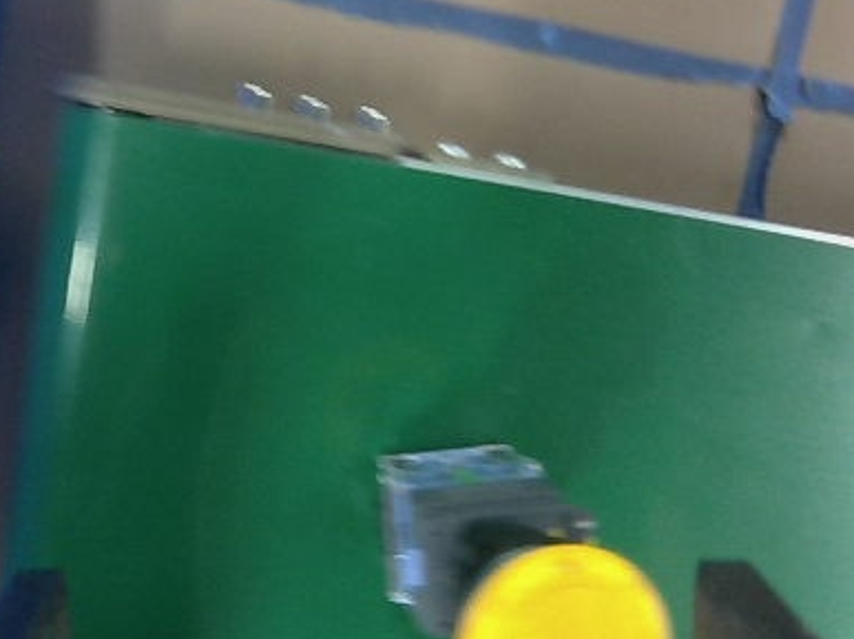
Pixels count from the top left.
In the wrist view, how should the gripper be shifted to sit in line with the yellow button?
Right by 1.3in / down by 0.4in.

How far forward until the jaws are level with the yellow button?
0.4in.

